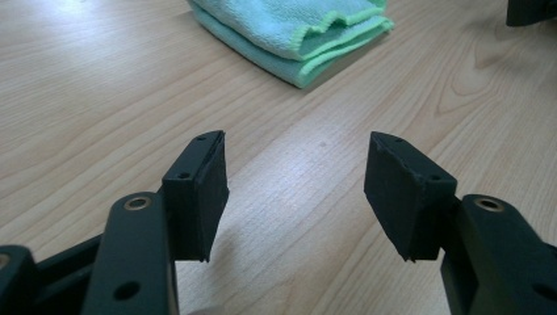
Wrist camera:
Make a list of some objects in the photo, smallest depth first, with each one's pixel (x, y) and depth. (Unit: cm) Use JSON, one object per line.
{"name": "black object", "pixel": [129, 268], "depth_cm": 5.8}
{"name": "black object", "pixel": [494, 263], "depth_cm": 6.0}
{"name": "turquoise folded towel", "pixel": [293, 41], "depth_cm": 16.6}

